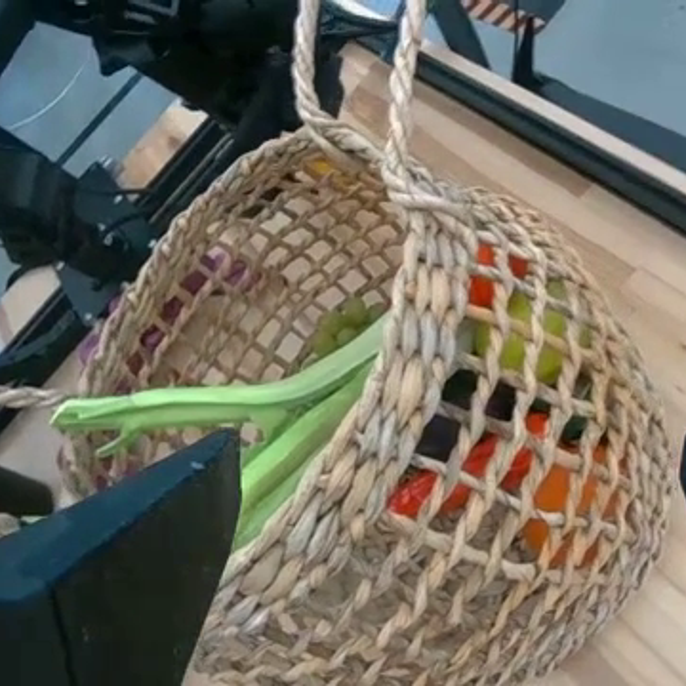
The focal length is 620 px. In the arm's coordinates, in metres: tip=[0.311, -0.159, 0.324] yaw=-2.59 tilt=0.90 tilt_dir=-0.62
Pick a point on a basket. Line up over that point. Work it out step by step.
Basket: at (437, 412)
Where the gripper would land: (664, 585)
Error right in the image ≈ -0.055 m
Error up in the image ≈ 0.052 m
Image right, in the arm's axes = (cos(yaw), sin(yaw)) = (cos(-2.59), sin(-2.59)) = (-0.852, -0.524)
Image up, in the arm's axes = (-sin(yaw), cos(yaw)) = (0.524, -0.852)
Move = error right × image right + error up × image up = -0.055 × (-0.852, -0.524) + 0.052 × (0.524, -0.852) = (0.074, -0.015) m
New position = tip + move = (0.311, -0.159) + (0.074, -0.015) = (0.385, -0.174) m
Distance to move = √(0.074² + (-0.015)²) = 0.076 m
Lined up to begin with (within 0.02 m)? 0.076 ≥ 0.02, so no
